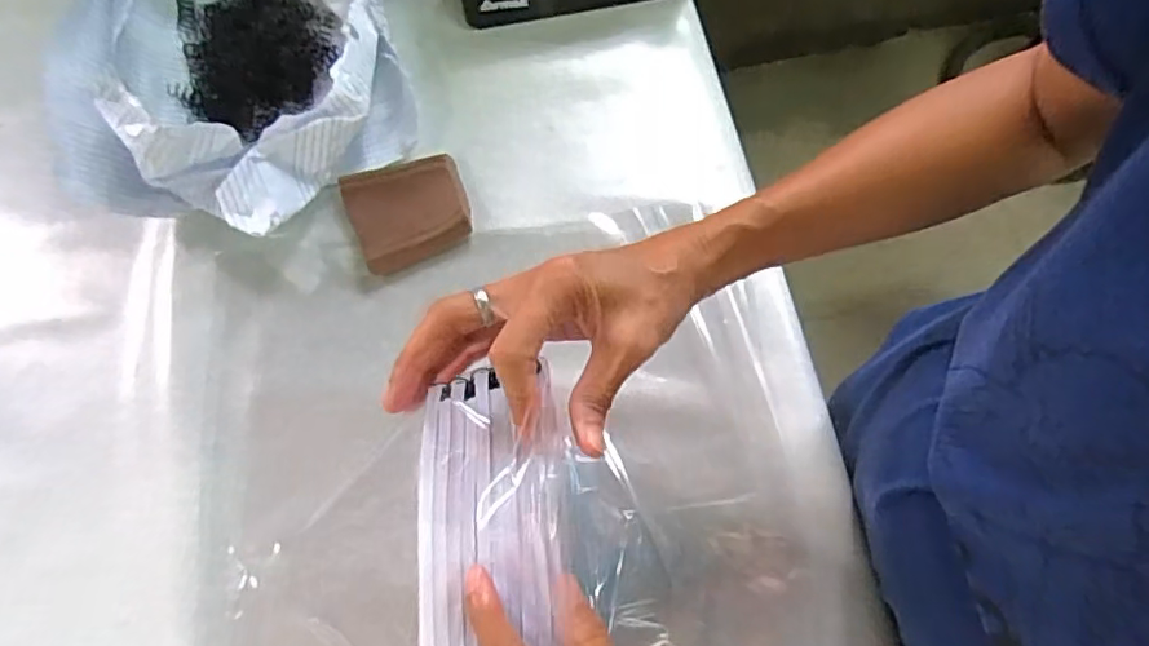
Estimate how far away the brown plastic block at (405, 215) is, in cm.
58.2
